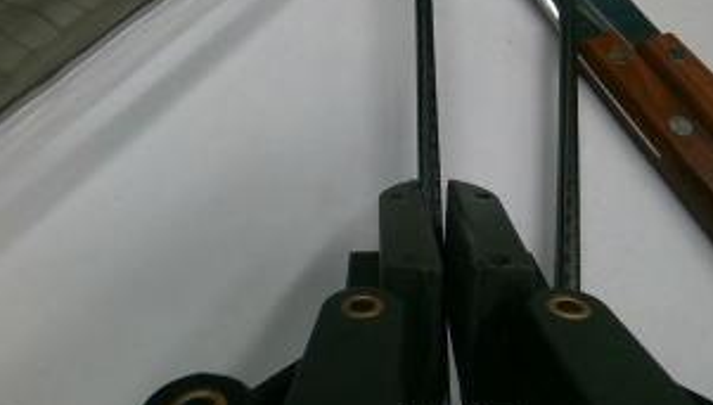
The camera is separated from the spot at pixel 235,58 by 153 millimetres.
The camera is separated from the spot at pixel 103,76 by 150 millimetres.
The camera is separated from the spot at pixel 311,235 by 127 millimetres.
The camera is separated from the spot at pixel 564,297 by 71 millimetres.
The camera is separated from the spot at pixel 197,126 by 142 millimetres.
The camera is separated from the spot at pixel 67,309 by 119 millimetres.
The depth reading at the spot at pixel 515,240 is 81 millimetres.
